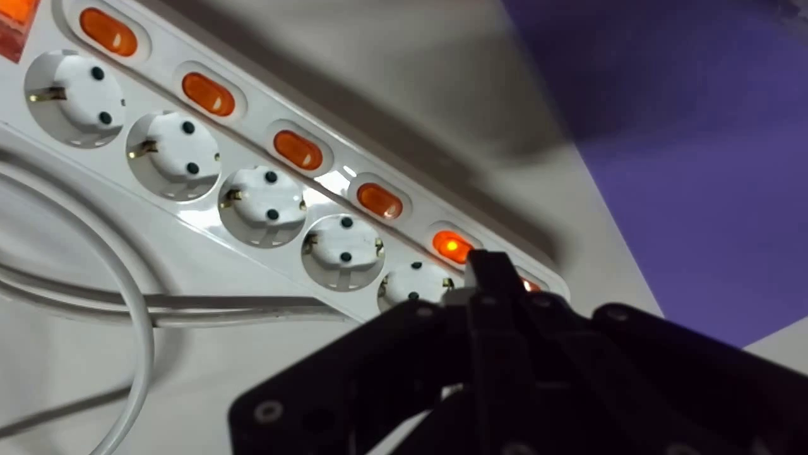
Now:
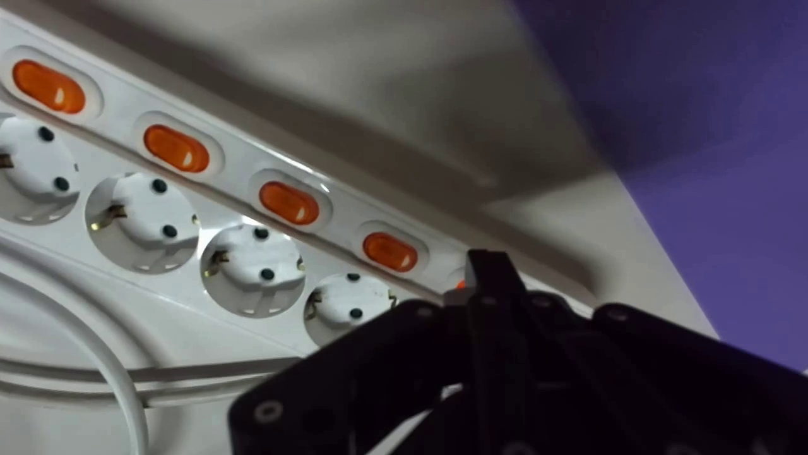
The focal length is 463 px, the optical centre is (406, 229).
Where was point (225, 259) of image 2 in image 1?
[237, 197]
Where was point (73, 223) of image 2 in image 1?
[115, 150]
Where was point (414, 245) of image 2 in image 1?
[400, 197]
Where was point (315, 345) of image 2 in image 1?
[310, 278]
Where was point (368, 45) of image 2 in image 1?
[376, 24]
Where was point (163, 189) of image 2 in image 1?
[190, 131]
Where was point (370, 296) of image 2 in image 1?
[360, 242]
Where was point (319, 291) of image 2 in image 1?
[316, 233]
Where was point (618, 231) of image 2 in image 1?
[579, 208]
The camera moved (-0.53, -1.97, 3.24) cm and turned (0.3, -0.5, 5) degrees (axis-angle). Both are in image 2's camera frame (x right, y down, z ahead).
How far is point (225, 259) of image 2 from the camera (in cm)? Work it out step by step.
Same point in image 1: (237, 197)
Lens distortion: small
Without the rotation = (237, 197) rotated by (-0.3, 0.5, -5) degrees = (240, 214)
Parallax in y = 214 - 259 = -45 px
Pixels from centre = 214 - 229 = -15 px
Depth = (focal length * move down - pixels from centre * move ahead) / parallax = (463 * (-1.97) - (-15) * 3.24) / (-45) = (-912.11 - (-48.6)) / (-45) = -863.51 / (-45) = 19.2 cm
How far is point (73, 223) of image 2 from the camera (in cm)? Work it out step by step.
Same point in image 1: (115, 150)
Lens distortion: small
Without the rotation = (115, 150) rotated by (-0.3, 0.5, -5) degrees = (115, 178)
Parallax in y = 178 - 223 = -45 px
Pixels from centre = 178 - 229 = -51 px
Depth = (focal length * move down - pixels from centre * move ahead) / parallax = (463 * (-1.97) - (-51) * 3.24) / (-45) = (-912.11 - (-165.24)) / (-45) = -746.87 / (-45) = 16.6 cm
